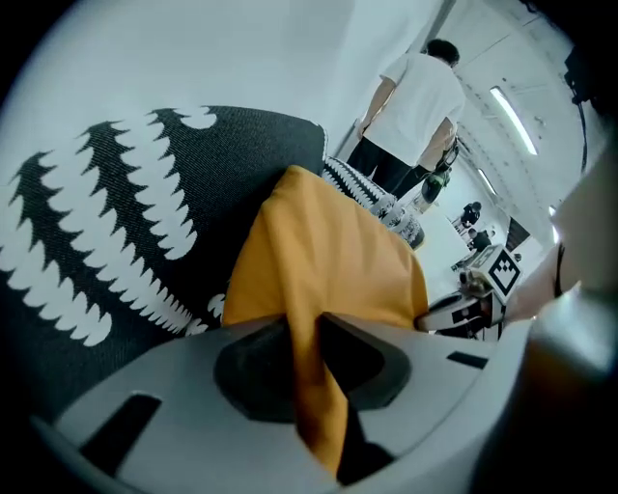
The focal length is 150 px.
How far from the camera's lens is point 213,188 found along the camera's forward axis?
147mm

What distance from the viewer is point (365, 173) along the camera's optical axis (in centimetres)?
83.6

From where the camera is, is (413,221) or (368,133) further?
(368,133)

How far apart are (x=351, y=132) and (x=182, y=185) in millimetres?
1278

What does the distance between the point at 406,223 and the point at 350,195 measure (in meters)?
0.252

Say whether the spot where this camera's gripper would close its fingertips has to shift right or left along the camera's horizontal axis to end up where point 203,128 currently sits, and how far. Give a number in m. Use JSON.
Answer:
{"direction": "left", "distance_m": 0.117}

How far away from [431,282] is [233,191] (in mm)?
2214

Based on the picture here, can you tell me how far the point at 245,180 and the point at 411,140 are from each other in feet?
2.911

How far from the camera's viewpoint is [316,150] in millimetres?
394

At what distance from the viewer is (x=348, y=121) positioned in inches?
28.66

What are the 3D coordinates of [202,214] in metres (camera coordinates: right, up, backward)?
(-0.120, 0.034, -0.144)

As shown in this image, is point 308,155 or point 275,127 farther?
point 308,155

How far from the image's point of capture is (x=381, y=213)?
1.685 ft

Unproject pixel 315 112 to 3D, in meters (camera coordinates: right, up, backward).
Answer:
(0.026, 0.424, -0.369)

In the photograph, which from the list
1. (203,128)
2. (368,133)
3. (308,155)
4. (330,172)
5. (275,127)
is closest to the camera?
(203,128)

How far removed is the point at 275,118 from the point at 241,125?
0.316 ft

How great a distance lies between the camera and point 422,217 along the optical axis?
2.984 m

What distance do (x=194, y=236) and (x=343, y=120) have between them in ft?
2.950

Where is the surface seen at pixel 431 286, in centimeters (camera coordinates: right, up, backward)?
(153.7, -51.7, -144.2)

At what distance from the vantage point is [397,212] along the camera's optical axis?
0.507m

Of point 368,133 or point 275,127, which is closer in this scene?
point 275,127

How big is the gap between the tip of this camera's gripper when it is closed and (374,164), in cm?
96.1

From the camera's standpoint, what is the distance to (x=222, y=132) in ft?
0.435

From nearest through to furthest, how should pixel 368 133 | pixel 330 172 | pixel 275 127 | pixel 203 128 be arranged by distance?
pixel 203 128 → pixel 275 127 → pixel 330 172 → pixel 368 133

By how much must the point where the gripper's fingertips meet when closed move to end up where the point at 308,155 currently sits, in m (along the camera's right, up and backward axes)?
(-0.004, 0.296, -0.251)

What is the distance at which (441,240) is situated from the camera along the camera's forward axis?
2.131 meters
